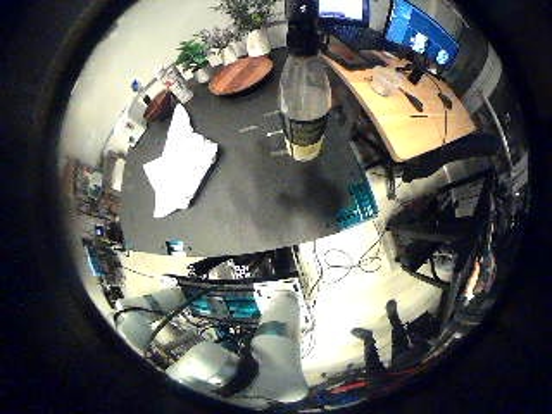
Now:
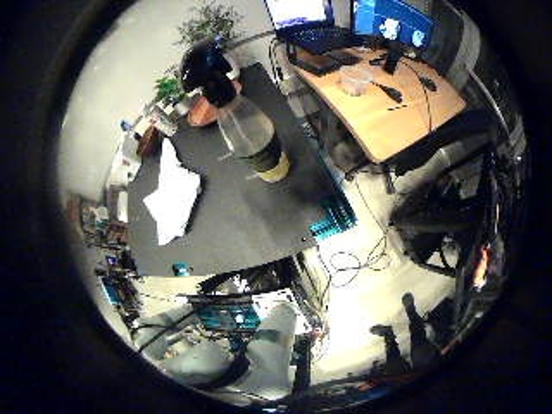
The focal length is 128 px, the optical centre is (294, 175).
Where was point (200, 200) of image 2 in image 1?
[212, 173]
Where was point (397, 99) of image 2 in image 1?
[419, 108]
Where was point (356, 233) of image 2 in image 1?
[352, 233]
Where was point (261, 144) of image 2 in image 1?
[322, 110]
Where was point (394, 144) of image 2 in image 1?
[414, 147]
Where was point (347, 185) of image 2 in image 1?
hidden
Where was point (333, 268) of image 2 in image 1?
[326, 264]
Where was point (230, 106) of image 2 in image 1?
[311, 60]
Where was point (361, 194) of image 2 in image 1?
hidden
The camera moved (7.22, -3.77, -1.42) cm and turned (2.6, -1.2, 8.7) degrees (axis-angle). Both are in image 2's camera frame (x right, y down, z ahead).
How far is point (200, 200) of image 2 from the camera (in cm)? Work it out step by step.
Same point in image 1: (212, 173)
Lens distortion: too large to triangulate
Depth ≈ 33.2 cm
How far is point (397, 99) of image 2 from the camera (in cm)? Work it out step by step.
Same point in image 1: (419, 108)
Lens distortion: too large to triangulate
Depth ≈ 36.8 cm
